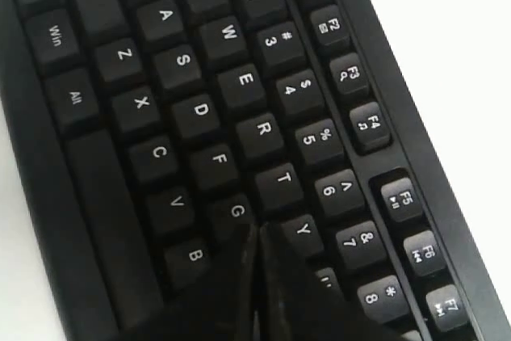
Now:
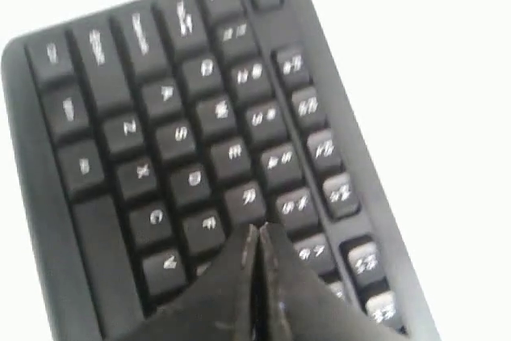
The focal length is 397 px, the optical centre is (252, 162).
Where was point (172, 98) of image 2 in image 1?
[172, 19]
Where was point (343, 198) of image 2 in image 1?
[372, 129]
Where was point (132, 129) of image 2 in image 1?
[128, 56]
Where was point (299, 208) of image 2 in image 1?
[322, 140]
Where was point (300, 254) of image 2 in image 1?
[324, 191]
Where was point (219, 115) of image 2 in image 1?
[226, 36]
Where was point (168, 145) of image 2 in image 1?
[169, 73]
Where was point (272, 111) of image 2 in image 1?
[288, 33]
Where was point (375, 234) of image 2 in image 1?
[411, 169]
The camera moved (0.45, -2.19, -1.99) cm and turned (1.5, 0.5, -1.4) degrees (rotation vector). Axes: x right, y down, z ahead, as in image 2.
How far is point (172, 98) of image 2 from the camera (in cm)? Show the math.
In image 1: (172, 19)
Lens distortion: small
Without the rotation = (172, 19) rotated by (-1.5, -0.5, 1.4) degrees = (173, 28)
Disparity in y = 28 - 98 = -70 px
Pixels from centre = 28 - 162 = -134 px
Depth = (focal length * move down - pixels from centre * move ahead) / disparity = (397 * (-2.19) - (-134) * (-1.99)) / (-70) = (-869.43 - 266.66) / (-70) = -1136.09 / (-70) = 16.2 cm
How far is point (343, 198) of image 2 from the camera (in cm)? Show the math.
In image 1: (372, 129)
Lens distortion: small
Without the rotation = (372, 129) rotated by (-1.5, -0.5, 1.4) degrees = (369, 142)
Disparity in y = 142 - 198 = -56 px
Pixels from centre = 142 - 162 = -20 px
Depth = (focal length * move down - pixels from centre * move ahead) / disparity = (397 * (-2.19) - (-20) * (-1.99)) / (-56) = (-869.43 - 39.8) / (-56) = -909.23 / (-56) = 16.2 cm
